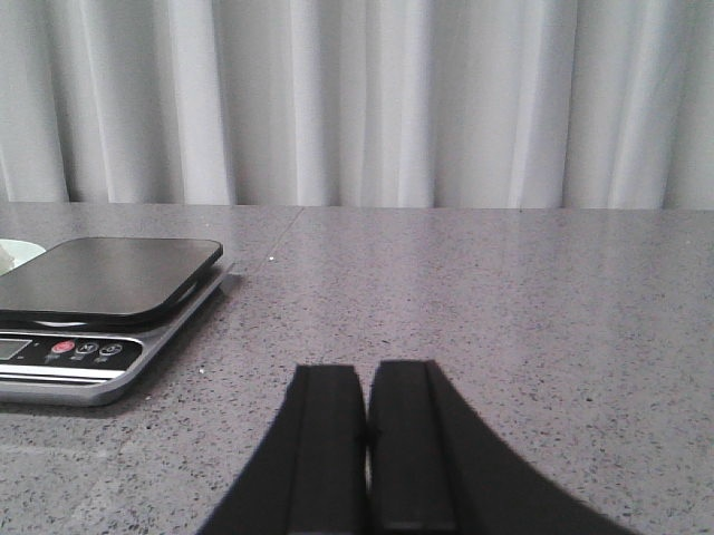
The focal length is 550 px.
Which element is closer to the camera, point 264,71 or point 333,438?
point 333,438

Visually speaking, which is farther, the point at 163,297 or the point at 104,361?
the point at 163,297

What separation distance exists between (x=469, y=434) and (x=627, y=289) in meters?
0.449

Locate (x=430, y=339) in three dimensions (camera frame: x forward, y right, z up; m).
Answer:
(0.387, 0.054, -0.060)

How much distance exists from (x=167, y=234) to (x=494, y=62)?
0.443 m

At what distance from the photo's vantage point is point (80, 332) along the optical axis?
1.128 feet

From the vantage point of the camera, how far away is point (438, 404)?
88mm

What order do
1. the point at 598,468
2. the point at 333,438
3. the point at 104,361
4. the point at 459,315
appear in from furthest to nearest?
the point at 459,315 → the point at 104,361 → the point at 598,468 → the point at 333,438

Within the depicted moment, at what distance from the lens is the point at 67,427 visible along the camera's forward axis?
0.977ft

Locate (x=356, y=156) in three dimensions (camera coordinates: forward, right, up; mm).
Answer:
(738, 4, 132)

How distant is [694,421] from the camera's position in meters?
0.301

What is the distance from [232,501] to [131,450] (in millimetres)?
245

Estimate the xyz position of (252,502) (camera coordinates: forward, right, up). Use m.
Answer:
(0.066, -0.012, -0.030)

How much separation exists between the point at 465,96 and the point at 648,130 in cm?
22.8

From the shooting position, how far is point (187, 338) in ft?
1.271

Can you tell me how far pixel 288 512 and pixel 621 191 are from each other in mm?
746

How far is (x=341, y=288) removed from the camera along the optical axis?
1.551 feet

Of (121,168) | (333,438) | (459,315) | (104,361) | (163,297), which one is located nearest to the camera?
(333,438)

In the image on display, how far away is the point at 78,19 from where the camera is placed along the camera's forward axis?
698 millimetres

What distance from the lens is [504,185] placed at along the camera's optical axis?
729mm

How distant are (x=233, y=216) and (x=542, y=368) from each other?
450 millimetres

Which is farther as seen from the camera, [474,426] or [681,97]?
[681,97]

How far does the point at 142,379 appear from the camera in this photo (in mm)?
339
